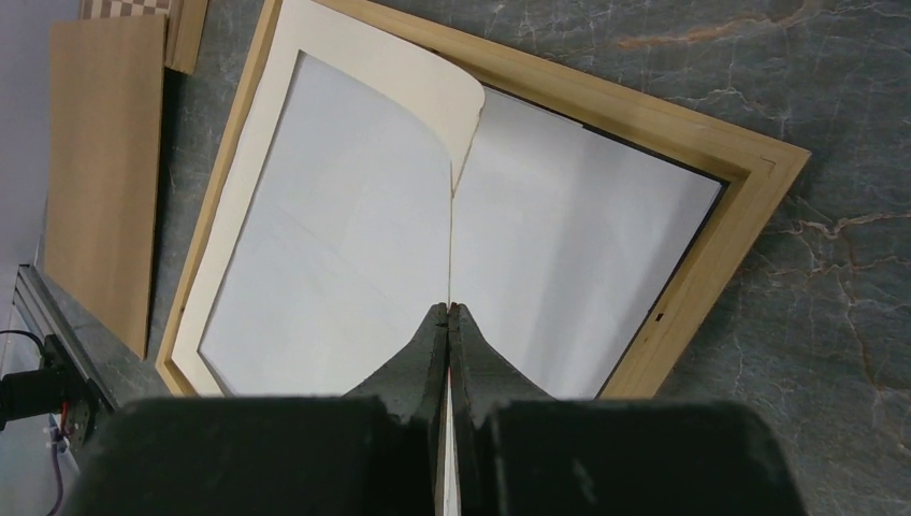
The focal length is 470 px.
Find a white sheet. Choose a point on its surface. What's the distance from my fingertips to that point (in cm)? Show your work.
Where the fingertips would meet: at (449, 313), depth ≈ 14.9 cm
White sheet: at (580, 212), depth ≈ 25.2 cm
Forward = object depth - fingertip depth = 25.2 - 14.9 = 10.3 cm
Right of the fingertips ≈ 7.0 cm
Down from the fingertips ≈ -4.3 cm
Distance = √(forward² + right² + down²) = √(10.3² + 7.0² + (-4.3)²) = 13.2 cm
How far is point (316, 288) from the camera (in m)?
0.37
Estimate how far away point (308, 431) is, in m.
0.03
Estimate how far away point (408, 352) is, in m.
0.10
